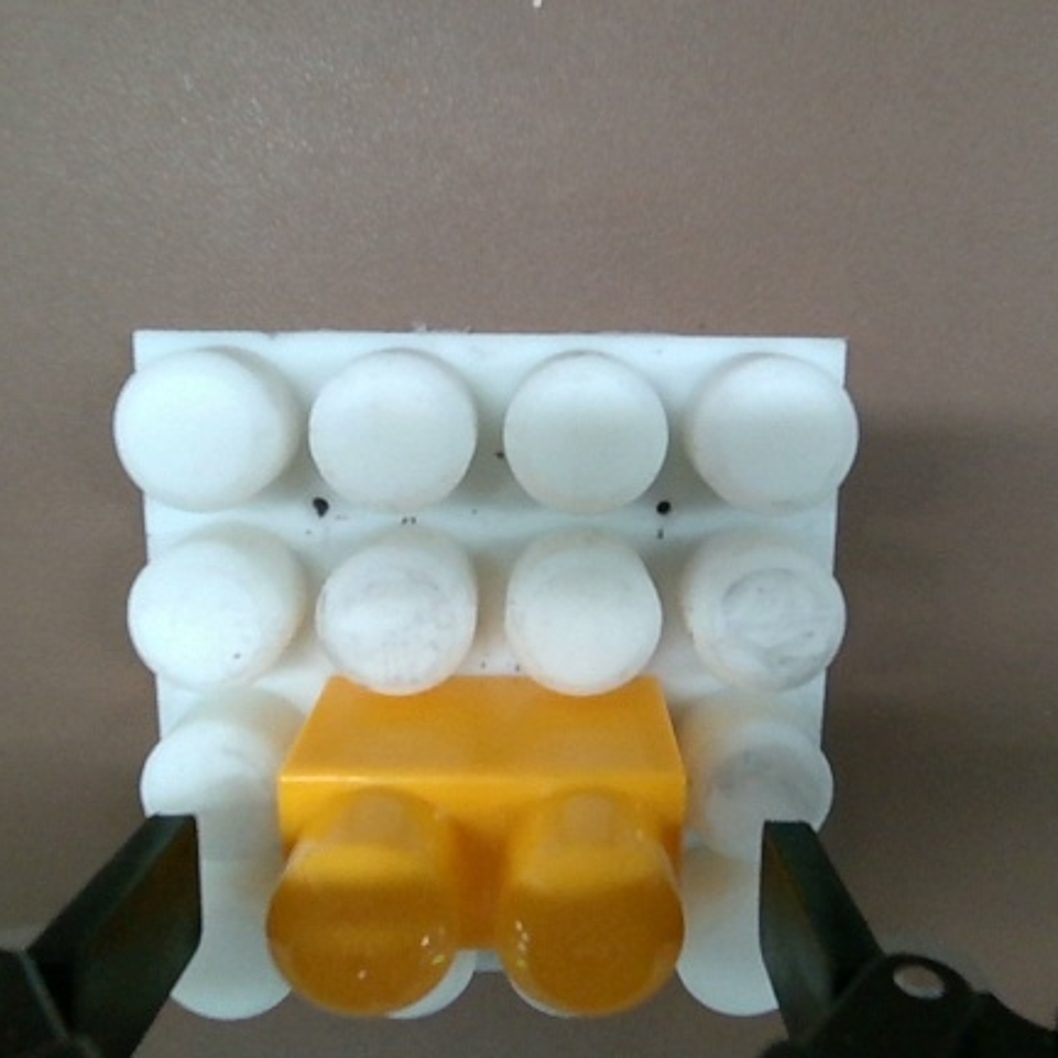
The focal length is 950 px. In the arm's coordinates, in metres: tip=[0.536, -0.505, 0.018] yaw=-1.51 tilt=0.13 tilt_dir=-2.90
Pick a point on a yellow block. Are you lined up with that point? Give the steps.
Yellow block: pixel (486, 777)
Spot straight below the gripper: (484, 839)
Error right in the image ≈ 0.001 m
Error up in the image ≈ 0.021 m
Image right, in the arm's axes = (cos(yaw), sin(yaw)) = (cos(-1.51), sin(-1.51)) = (0.061, -0.998)
Image up, in the arm's axes = (-sin(yaw), cos(yaw)) = (0.998, 0.061)
Move = error right · image right + error up · image up = 0.001 · (0.061, -0.998) + 0.021 · (0.998, 0.061) = (0.021, 0.000) m
New position = tip + move = (0.536, -0.505) + (0.021, 0.000) = (0.557, -0.505) m
Length of the move = √(0.021² + 0.000²) = 0.021 m
Lined up (within 0.02 m)? 0.021 ≥ 0.02, so no
